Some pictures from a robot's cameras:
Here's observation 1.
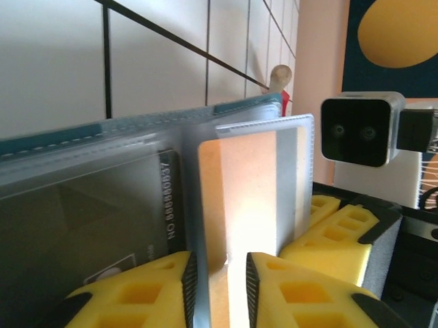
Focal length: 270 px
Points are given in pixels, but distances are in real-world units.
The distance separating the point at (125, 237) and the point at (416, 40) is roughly 76.5 cm.
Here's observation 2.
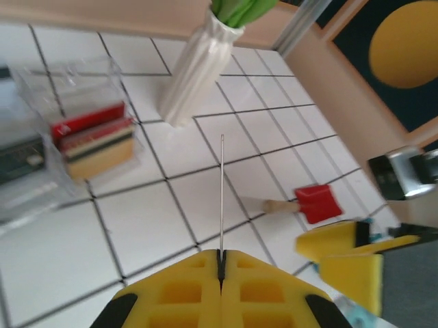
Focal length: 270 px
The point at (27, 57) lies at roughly 37.5 cm from the camera.
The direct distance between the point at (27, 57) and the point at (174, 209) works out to 29.6 cm.
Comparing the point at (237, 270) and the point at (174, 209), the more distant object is the point at (174, 209).
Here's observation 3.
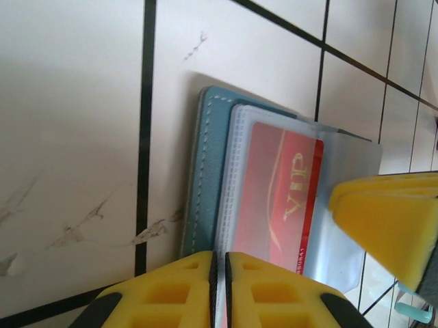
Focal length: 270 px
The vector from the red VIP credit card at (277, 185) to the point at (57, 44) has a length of 8.5 cm.
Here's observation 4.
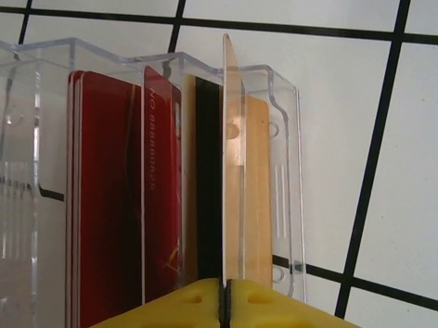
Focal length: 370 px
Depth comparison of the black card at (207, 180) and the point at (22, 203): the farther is the point at (22, 203).
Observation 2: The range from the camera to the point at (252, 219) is 41.7 cm.
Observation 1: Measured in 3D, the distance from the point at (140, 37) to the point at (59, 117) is 6.1 cm.
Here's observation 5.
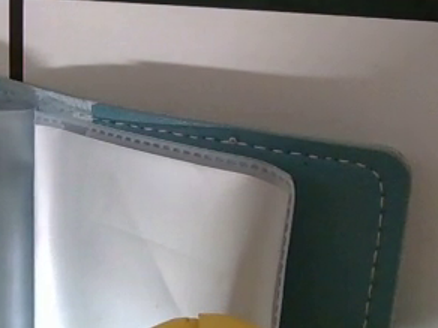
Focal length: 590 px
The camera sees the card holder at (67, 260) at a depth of 11.6 cm.
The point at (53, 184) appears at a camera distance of 11.5 cm.
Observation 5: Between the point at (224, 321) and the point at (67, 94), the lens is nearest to the point at (224, 321).
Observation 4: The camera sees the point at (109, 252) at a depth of 10.1 cm.
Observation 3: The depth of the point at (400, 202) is 10.1 cm.
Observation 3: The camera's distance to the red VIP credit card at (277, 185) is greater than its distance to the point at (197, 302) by 4.8 cm.
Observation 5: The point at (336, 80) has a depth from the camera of 10.3 cm.
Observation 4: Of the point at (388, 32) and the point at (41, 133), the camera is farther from the point at (41, 133).
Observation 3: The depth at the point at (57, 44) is 6.5 cm.
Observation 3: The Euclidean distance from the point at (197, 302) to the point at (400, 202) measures 8.5 cm.
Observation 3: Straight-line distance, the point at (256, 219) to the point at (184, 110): 4.9 cm.
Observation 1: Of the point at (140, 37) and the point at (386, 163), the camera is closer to the point at (140, 37).
